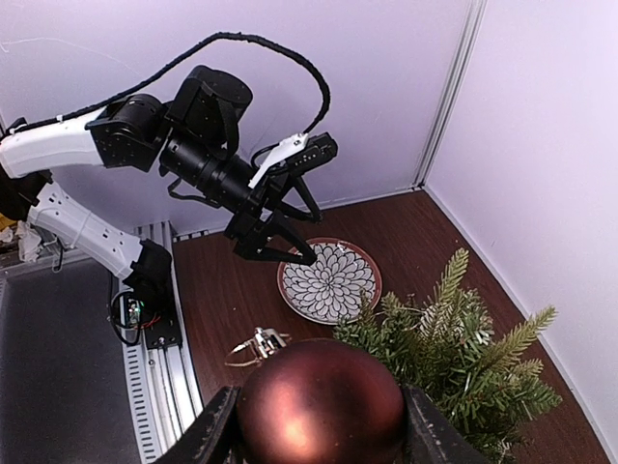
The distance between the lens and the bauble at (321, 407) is 3 inches.
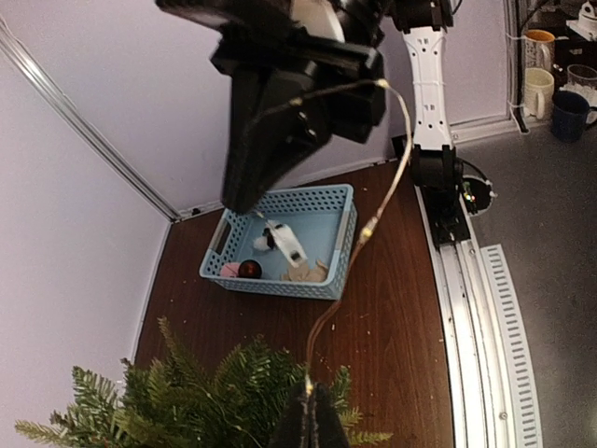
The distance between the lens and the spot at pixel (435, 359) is 17 inches.
